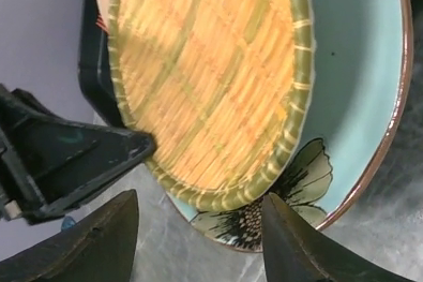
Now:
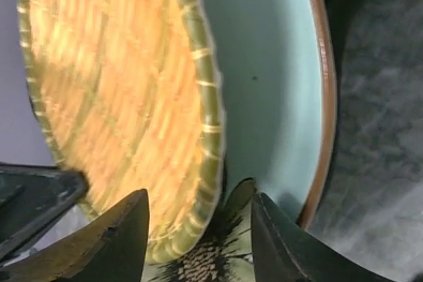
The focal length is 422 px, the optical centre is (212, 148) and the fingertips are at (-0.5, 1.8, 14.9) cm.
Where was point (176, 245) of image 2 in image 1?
[248, 191]
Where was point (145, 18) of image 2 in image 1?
out of view
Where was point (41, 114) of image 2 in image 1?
[117, 80]
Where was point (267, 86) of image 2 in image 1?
[344, 60]
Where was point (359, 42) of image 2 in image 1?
[419, 35]
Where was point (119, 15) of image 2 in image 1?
out of view
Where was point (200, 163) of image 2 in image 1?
[282, 118]
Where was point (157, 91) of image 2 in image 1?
[243, 60]
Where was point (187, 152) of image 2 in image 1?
[268, 111]
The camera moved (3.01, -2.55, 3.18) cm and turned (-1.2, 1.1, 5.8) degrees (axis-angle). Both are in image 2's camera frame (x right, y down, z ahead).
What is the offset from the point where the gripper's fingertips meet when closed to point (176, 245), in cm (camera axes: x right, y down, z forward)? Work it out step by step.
In image 1: (248, 191)
Lens distortion: small
Without the rotation = (248, 191) rotated by (1.2, -1.1, -5.8) degrees = (244, 179)
Shift in x = 244 - 176 = 68 px
Pixels from centre = 244 - 212 = 32 px
Depth = (focal length * move right - pixels from centre * move ahead) / shift = (422 * 3.01 - 32 * 3.18) / 68 = (1270.22 - 101.76) / 68 = 1168.46 / 68 = 17.2 cm
Right of the camera = (x - centre x) * depth / focal length = (176 - 212) * 17.2 / 422 = -1.5 cm
Down from the camera = (y - centre y) * depth / focal length = (245 - 148) * 17.2 / 422 = 4.0 cm
From the fingertips = (right, down, depth) - fingertips = (-1.5, 4.0, 17.2) - (-0.5, 1.8, 14.9) = (-1.0, 2.2, 2.3) cm
Would closing now pinch that exact spot? no
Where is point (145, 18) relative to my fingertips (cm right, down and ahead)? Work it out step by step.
In image 1: out of view, so can't triangulate
Estimated depth ≈ 17.3 cm
Right of the camera = (x - centre x) * depth / focal length = (145 - 212) * 17.3 / 422 = -2.7 cm
Down from the camera = (y - centre y) * depth / focal length = (18 - 148) * 17.3 / 422 = -5.3 cm
From the fingertips = (right, down, depth) - fingertips = (-2.7, -5.3, 17.3) - (-0.5, 1.8, 14.9) = (-2.2, -7.1, 2.4) cm
Would closing now pinch that exact spot? no
